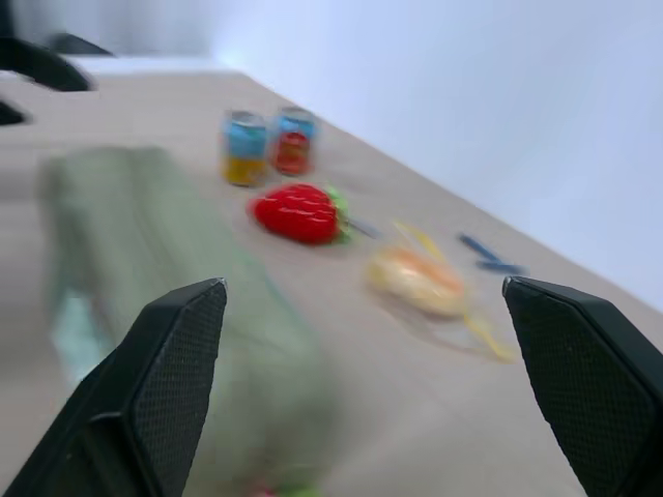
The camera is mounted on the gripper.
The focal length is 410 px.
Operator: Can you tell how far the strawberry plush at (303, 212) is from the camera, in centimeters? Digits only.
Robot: 46.8
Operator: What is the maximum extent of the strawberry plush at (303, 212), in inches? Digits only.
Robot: 4.4
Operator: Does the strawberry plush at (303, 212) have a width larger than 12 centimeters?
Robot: no
